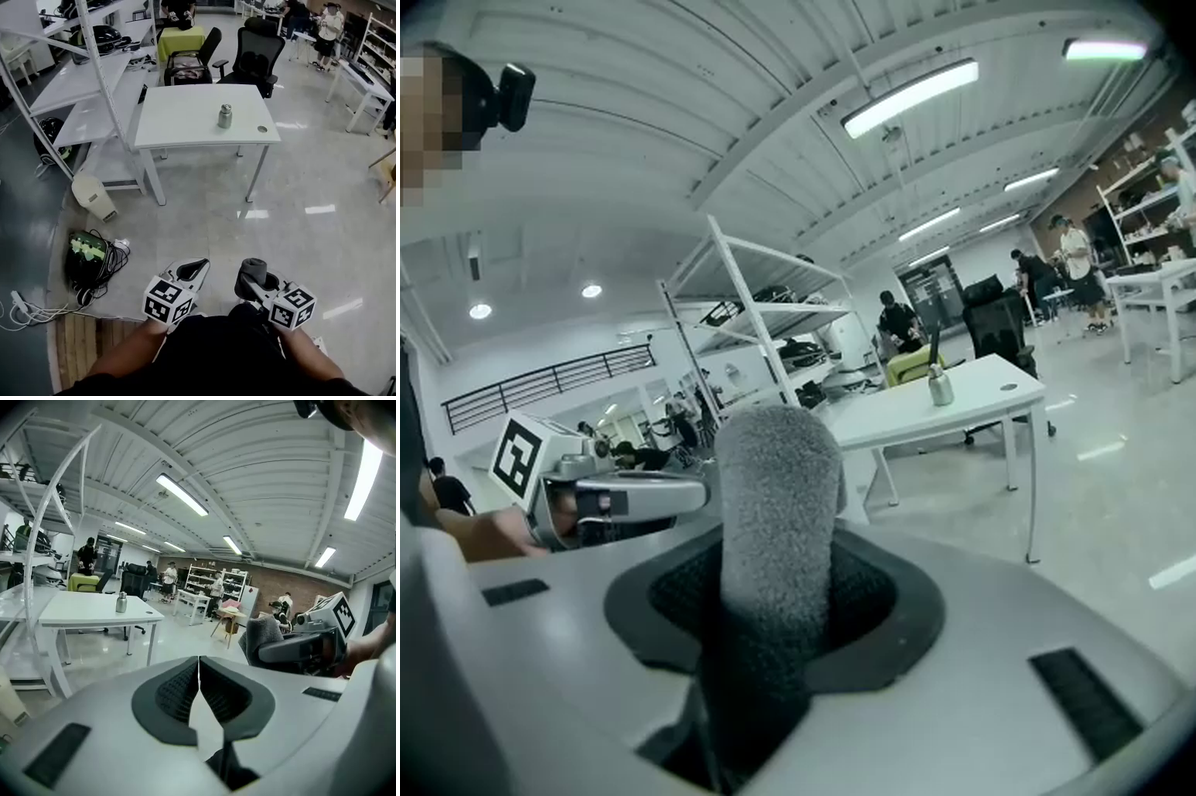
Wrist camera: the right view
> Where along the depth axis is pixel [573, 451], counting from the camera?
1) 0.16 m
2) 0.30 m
1
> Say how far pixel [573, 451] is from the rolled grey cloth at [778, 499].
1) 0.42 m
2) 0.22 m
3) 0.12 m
2
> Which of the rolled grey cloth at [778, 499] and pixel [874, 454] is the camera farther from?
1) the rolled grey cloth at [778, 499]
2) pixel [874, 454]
2
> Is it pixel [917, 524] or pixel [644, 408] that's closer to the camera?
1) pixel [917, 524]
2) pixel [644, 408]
1
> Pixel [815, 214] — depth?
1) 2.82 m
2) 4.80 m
1
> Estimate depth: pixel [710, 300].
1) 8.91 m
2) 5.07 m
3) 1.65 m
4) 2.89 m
3
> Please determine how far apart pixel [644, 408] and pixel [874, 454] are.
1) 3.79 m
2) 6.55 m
2
